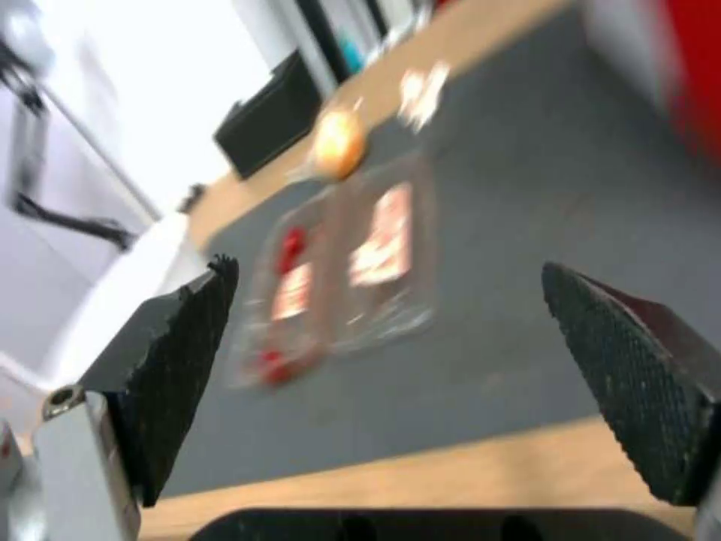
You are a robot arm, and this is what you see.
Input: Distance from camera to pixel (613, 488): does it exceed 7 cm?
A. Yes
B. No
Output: A. Yes
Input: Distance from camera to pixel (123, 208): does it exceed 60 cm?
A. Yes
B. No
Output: A. Yes
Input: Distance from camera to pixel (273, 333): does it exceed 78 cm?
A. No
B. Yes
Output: A. No
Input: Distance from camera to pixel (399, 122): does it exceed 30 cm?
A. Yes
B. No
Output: A. Yes
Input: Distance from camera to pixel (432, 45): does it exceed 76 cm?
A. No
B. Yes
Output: A. No
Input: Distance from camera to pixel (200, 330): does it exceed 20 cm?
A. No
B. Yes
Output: A. No
